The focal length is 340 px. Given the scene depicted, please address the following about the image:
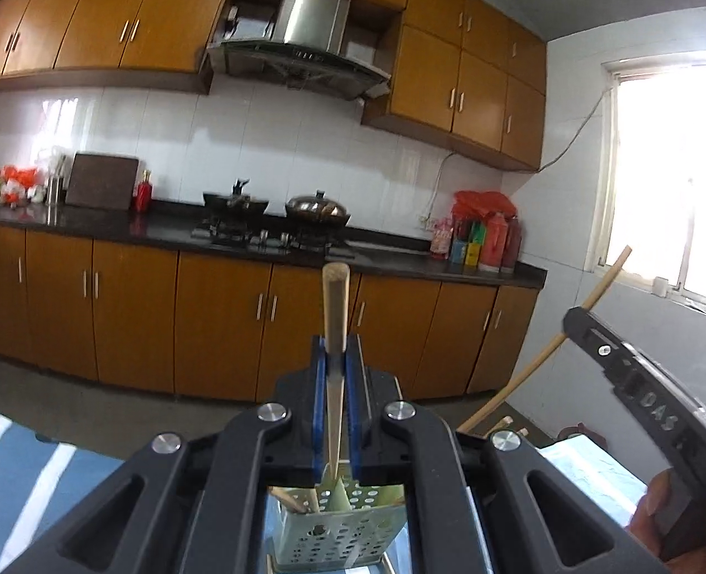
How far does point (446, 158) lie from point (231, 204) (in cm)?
144.2

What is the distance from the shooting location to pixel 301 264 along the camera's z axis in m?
1.380

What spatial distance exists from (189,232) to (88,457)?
1189 mm

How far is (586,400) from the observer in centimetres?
146.0

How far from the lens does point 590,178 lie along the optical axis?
5.052ft

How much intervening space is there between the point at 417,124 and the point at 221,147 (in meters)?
1.064

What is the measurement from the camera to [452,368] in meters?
1.814

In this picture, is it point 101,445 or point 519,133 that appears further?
point 519,133

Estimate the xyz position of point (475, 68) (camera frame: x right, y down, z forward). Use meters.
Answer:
(0.725, -1.236, 1.578)

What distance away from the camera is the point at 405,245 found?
7.011ft

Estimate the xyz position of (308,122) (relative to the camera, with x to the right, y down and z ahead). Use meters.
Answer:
(-0.248, -0.926, 1.759)

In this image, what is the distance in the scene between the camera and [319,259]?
143.0 centimetres

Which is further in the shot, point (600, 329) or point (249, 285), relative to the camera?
point (249, 285)

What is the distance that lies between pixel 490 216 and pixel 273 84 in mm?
1500

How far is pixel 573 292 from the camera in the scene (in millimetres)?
1654

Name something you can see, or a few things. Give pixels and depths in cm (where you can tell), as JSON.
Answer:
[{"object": "green perforated plastic utensil holder", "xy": [336, 539], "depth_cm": 27.2}, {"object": "pale wooden chopstick", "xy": [336, 311]}]

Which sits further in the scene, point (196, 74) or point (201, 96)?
point (201, 96)

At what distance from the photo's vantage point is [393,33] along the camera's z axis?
4.853 feet
